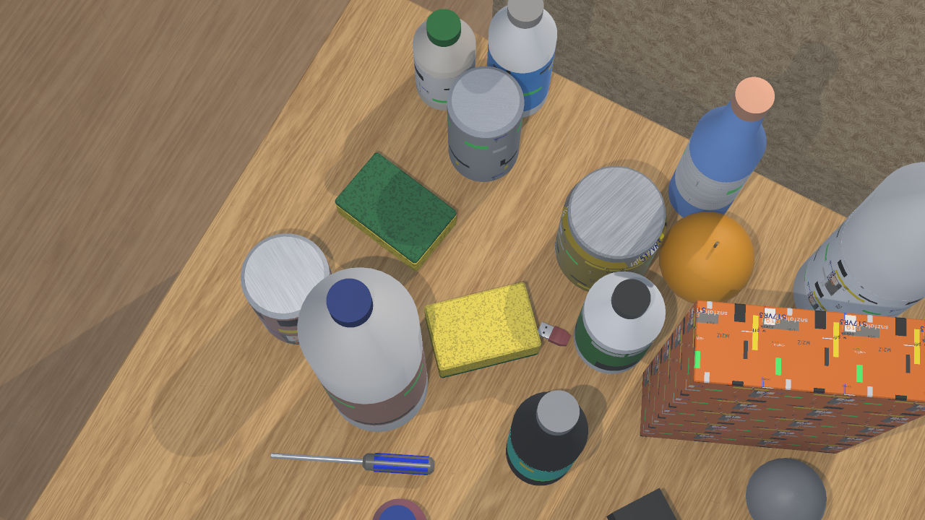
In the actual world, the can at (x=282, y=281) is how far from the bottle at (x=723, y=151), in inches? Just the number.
14.8
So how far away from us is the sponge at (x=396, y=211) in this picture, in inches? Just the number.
45.1
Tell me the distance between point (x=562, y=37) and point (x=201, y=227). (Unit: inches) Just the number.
26.6
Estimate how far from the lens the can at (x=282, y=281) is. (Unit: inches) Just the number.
41.4
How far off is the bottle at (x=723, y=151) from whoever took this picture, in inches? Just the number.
40.5
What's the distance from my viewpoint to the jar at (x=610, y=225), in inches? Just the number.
41.6
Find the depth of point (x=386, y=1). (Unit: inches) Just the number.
48.8
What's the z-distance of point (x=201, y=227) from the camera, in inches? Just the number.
82.6
